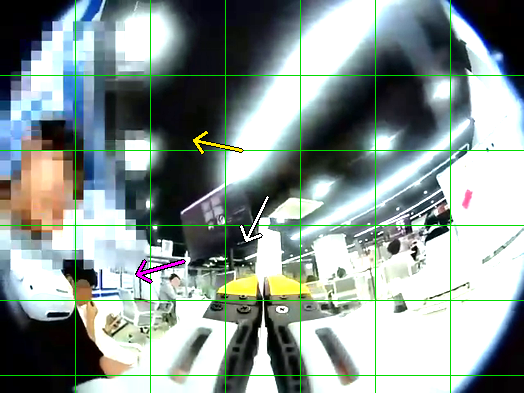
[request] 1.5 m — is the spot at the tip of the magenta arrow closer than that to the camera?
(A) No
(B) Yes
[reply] (A) No
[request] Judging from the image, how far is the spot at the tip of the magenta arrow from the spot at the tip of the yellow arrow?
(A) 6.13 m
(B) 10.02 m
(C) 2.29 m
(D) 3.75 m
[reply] (D) 3.75 m
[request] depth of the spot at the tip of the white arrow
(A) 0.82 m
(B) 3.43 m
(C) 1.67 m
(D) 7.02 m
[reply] (A) 0.82 m
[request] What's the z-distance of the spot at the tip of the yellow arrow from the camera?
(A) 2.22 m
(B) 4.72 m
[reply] (A) 2.22 m
